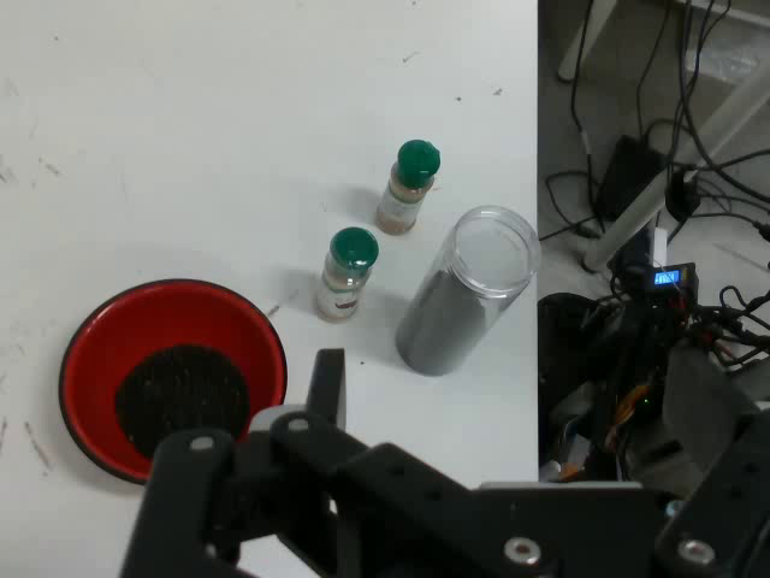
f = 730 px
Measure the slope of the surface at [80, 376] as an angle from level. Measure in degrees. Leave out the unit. 63
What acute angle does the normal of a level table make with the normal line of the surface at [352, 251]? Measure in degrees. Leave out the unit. 2
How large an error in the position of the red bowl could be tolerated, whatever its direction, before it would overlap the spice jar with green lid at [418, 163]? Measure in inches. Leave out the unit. 6.2
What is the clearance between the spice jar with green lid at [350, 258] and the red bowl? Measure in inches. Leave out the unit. 2.1
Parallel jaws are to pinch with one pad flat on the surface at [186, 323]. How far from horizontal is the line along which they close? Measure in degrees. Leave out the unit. 32
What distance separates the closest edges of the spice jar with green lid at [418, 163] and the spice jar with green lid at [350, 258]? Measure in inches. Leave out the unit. 2.7
